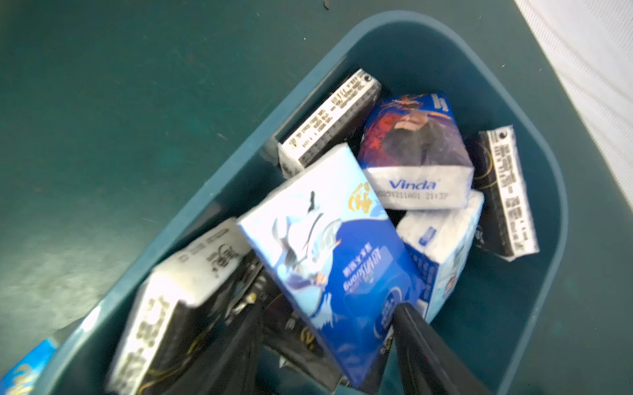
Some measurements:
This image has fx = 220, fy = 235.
Which side of the blue packet @ (319, 231), left or right as the camera sees it, would you poke so that it slides farther from the blue-and-white packet @ (436, 233)?
A. left B. right
Answer: B
If the image were wrongly displayed as its mirror image, which way would one look from the blue packet @ (319, 231) to find the blue-and-white packet @ (436, 233), left or right?
A. right B. left
Answer: B
